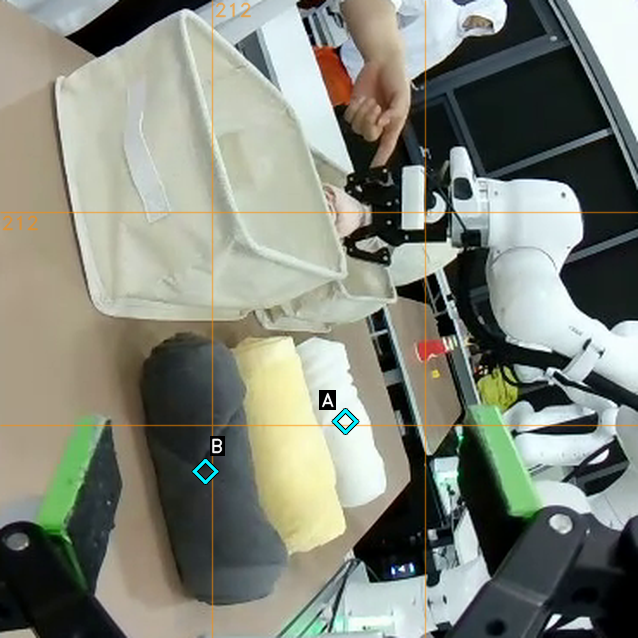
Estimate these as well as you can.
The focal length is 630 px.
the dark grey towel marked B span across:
7.5 centimetres
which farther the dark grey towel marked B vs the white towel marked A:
The white towel
